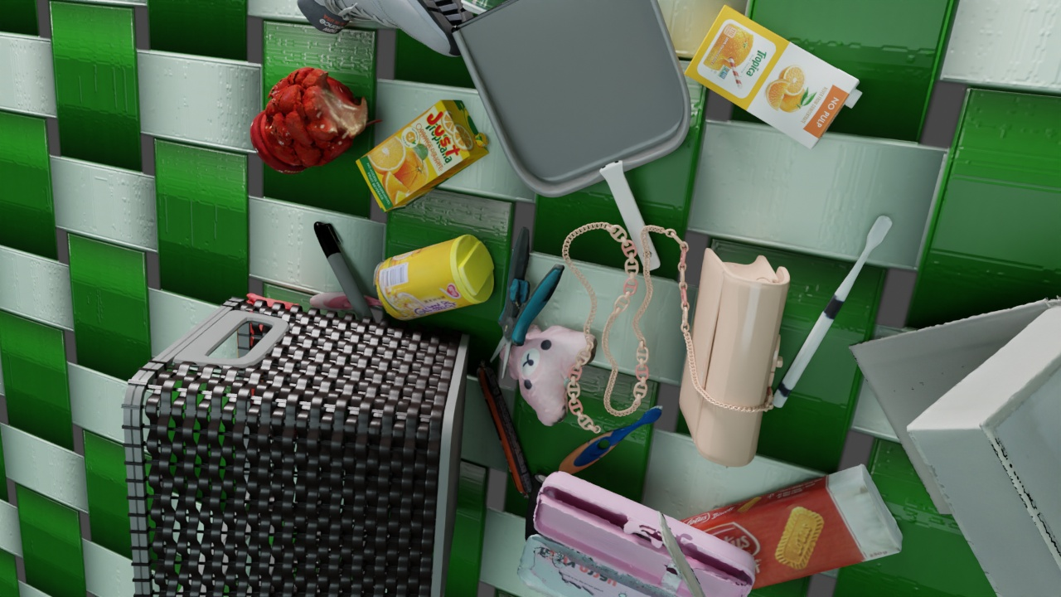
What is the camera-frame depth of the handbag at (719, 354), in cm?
62.8
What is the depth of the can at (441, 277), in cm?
75.2
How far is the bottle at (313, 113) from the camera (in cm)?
75.6
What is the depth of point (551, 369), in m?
0.710
